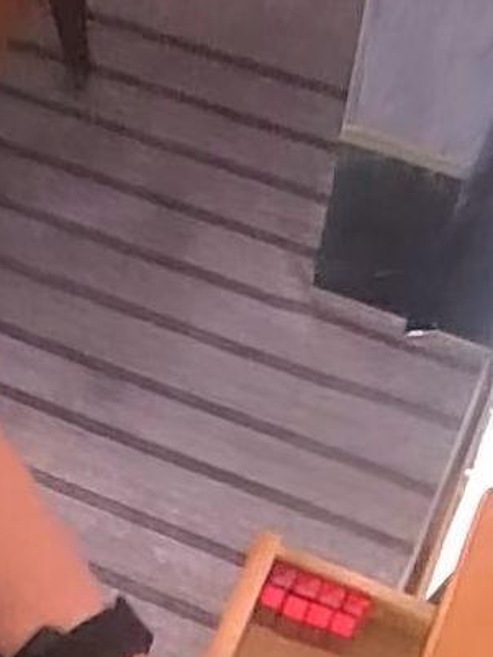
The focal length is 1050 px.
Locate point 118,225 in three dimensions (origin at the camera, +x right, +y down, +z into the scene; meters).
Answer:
(-0.222, -0.176, 1.847)

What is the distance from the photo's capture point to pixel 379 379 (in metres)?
1.718

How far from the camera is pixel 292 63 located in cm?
197.0

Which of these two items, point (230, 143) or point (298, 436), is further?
point (230, 143)

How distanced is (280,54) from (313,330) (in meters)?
0.540

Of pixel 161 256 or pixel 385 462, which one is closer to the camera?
pixel 385 462

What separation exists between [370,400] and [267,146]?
0.519 metres

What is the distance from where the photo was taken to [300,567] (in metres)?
0.923

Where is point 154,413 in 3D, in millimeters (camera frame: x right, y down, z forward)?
(-146, 136, 1668)

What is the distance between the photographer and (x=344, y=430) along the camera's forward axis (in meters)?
1.675

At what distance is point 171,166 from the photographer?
193.4 centimetres

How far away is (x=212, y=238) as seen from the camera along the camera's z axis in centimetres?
184.9

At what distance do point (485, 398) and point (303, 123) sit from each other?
1.960ft

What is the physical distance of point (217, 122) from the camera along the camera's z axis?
1.963m

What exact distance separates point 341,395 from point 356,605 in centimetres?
81.3

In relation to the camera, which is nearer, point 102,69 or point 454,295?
point 454,295

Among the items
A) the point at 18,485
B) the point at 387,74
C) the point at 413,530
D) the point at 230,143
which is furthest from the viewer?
the point at 230,143

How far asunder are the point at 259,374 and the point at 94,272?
33.6 centimetres

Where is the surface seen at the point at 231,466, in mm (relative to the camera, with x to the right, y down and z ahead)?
(-22, 215, 1633)

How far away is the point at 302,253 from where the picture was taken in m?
1.818

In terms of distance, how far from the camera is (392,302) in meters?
1.740

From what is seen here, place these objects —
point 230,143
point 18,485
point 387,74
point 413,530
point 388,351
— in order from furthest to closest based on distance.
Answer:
point 230,143 → point 388,351 → point 413,530 → point 387,74 → point 18,485

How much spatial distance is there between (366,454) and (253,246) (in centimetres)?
42.2
